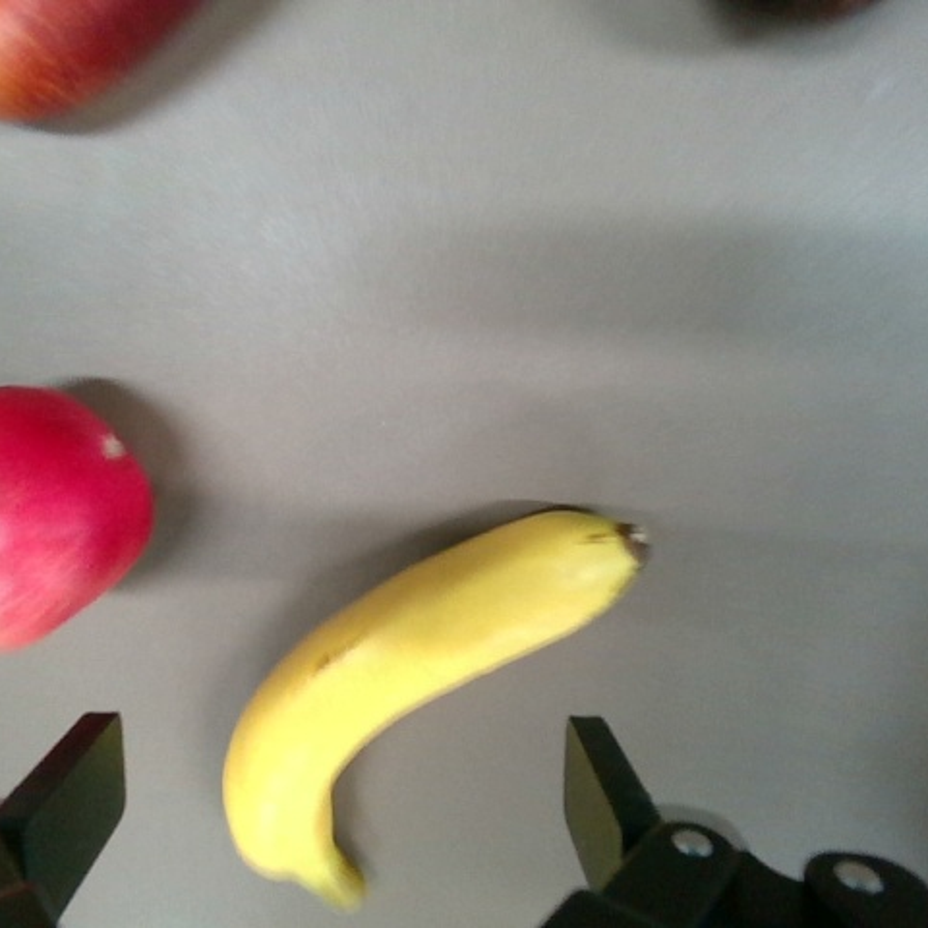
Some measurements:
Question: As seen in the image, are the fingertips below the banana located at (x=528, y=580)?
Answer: Yes.

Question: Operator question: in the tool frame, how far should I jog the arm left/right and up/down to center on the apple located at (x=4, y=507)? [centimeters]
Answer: The sideways and vertical offset from the gripper's axis to the apple located at (x=4, y=507) is 9.3 centimeters to the left and 5.0 centimeters up.

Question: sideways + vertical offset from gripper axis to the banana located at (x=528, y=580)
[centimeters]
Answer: It's 5.2 centimeters to the right and 2.4 centimeters up.

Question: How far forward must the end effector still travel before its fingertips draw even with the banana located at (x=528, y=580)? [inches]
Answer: 2.6 inches more.

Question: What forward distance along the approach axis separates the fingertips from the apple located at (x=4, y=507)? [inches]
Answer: 1.5 inches.

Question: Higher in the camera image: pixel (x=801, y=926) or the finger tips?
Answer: In the camera image, the finger tips appear higher than pixel (x=801, y=926).

